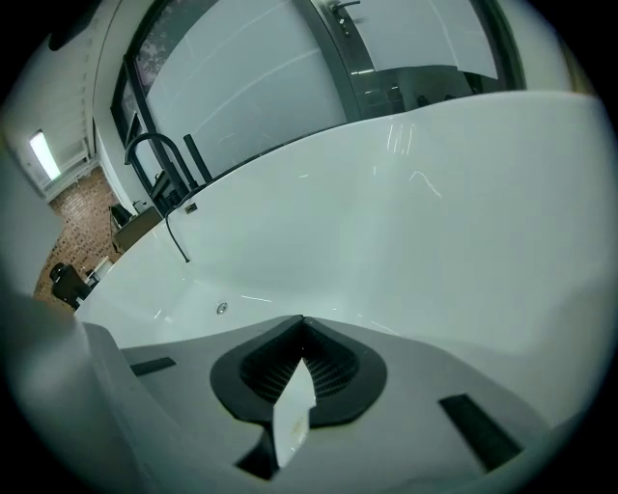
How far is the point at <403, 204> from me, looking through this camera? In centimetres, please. I'd estimate 22 centimetres.
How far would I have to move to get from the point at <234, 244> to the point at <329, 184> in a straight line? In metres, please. About 0.36 metres, straight-line.
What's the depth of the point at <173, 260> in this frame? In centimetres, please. It's about 71 centimetres away.
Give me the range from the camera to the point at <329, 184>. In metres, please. Close to 0.26 metres.
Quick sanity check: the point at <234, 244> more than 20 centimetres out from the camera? yes
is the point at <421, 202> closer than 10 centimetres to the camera no
